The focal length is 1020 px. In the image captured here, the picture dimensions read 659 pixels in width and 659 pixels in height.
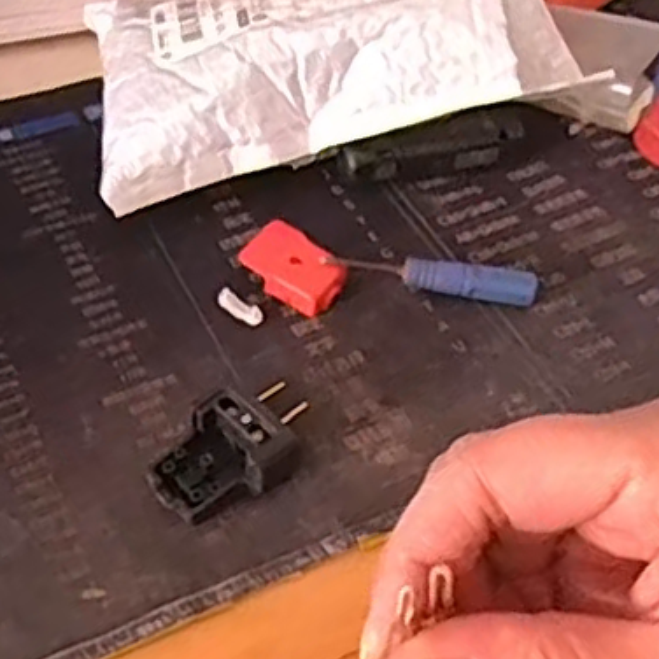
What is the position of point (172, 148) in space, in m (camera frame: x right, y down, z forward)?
(-0.067, -0.078, 0.431)

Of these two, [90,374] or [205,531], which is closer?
[205,531]

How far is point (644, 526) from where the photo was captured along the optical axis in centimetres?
19.4

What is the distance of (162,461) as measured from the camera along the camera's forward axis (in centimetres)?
35.3

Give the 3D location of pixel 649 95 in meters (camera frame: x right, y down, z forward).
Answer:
(0.150, -0.110, 0.482)

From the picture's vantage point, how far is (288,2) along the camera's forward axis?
0.454 meters

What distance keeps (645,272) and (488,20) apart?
0.419 ft

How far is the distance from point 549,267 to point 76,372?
7.93 inches

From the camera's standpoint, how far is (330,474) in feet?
1.200

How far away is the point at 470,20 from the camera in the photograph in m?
0.439

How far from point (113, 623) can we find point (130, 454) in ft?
0.208

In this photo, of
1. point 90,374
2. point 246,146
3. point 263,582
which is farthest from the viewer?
point 246,146

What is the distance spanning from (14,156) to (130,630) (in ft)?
0.810

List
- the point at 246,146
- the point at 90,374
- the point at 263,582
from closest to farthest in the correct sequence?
the point at 263,582 < the point at 90,374 < the point at 246,146

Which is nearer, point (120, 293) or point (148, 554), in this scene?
point (148, 554)

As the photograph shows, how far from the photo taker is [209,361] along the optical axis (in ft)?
1.296

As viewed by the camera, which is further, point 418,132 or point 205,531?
point 418,132

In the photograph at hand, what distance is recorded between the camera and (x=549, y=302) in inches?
16.69

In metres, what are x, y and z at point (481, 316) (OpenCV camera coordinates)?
(0.062, -0.005, 0.416)

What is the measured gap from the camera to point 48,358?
393 mm

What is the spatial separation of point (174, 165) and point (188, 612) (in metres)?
0.194

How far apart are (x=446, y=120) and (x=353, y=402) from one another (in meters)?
0.144

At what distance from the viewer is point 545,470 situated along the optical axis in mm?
196
